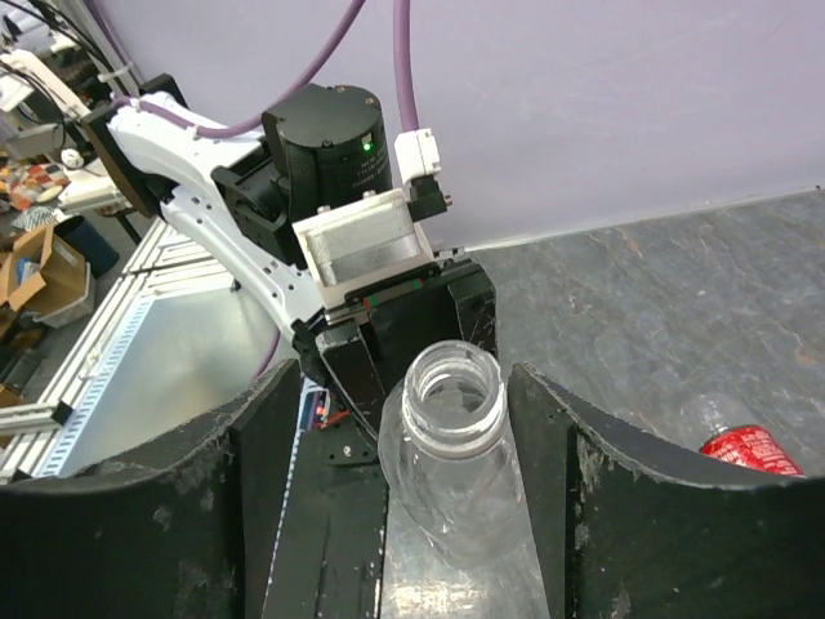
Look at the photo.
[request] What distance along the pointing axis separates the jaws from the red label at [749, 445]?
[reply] about 8.9 cm
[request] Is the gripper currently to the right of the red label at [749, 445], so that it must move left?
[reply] nope
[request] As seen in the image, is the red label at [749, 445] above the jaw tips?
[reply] nope
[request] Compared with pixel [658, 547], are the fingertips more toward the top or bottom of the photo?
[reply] top
